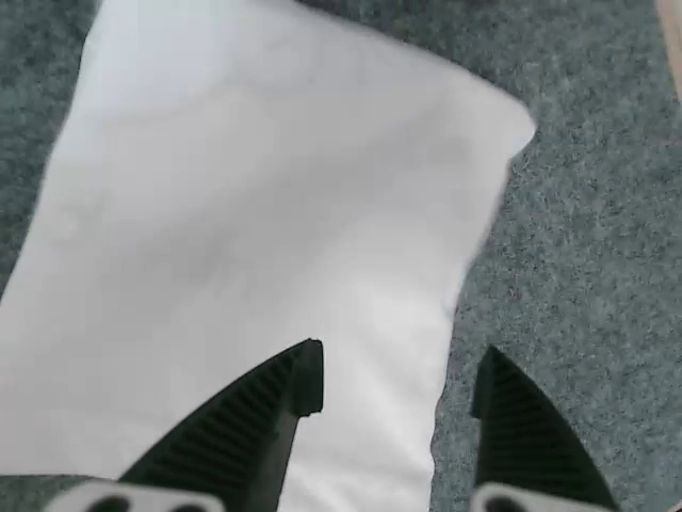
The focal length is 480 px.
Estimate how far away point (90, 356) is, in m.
0.165
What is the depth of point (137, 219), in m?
0.162
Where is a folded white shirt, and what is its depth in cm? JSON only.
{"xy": [246, 236], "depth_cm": 17.3}
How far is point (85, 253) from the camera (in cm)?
16.0
